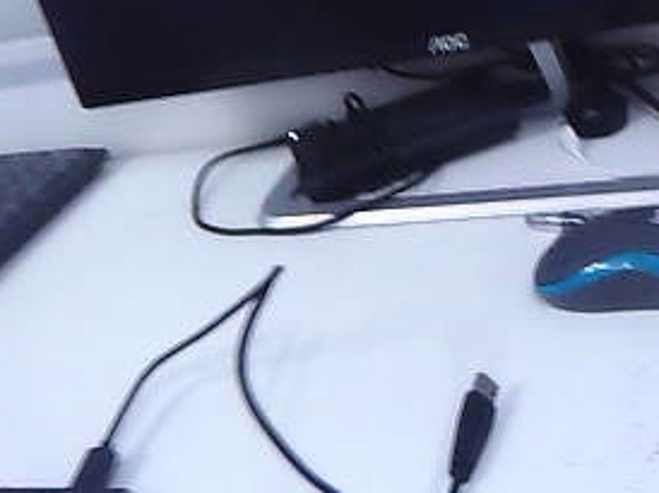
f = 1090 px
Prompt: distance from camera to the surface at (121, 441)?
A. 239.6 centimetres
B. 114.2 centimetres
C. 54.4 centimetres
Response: C

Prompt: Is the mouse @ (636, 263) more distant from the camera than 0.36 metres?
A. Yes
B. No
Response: A

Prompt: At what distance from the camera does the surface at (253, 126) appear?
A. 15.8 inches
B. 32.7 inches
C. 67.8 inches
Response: B

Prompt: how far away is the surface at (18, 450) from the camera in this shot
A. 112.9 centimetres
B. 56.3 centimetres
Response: B

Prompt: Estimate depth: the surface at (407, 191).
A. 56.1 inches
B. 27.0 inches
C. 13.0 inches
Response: B

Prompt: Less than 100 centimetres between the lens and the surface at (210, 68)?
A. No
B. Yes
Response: B

